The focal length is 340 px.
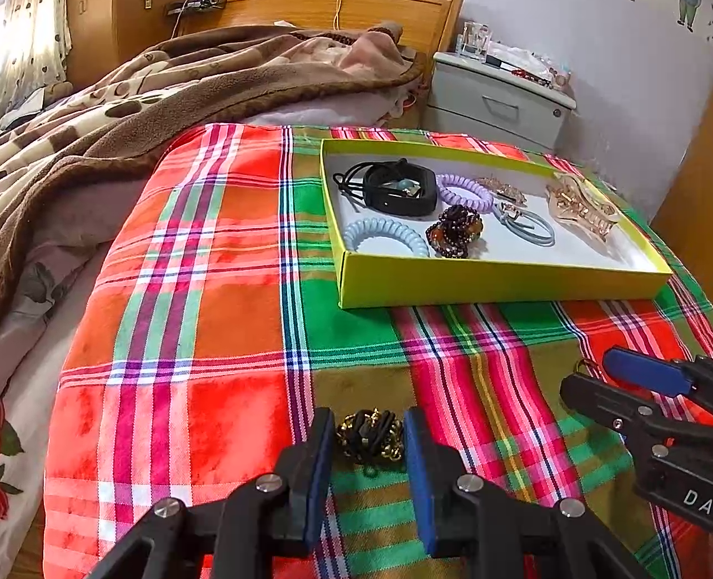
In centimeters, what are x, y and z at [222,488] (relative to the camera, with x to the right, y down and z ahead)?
(-4.9, 6.9, 9.9)

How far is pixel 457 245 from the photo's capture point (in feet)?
0.66

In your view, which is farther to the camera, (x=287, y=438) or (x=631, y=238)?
(x=631, y=238)

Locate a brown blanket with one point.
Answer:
[95, 115]

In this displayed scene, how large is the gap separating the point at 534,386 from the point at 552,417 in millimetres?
18

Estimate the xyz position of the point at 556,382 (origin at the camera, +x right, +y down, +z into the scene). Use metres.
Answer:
(0.102, 0.045, 0.149)

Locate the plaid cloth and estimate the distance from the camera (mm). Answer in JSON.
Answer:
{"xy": [217, 326], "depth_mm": 150}

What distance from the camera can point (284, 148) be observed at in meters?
0.29

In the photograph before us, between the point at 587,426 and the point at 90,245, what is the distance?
1.549ft

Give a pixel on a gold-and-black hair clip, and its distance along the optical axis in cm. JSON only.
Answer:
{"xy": [370, 437], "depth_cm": 11.6}

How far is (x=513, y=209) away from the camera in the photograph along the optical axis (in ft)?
0.85

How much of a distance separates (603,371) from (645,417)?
73mm

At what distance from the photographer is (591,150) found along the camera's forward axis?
954 mm

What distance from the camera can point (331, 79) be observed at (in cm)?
56.1

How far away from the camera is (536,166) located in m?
0.29

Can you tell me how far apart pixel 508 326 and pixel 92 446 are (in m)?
0.21

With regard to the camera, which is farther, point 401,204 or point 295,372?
point 401,204

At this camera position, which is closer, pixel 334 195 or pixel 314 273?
pixel 314 273

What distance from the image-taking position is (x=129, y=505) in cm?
8.6

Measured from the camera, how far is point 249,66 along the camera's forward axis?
815 millimetres
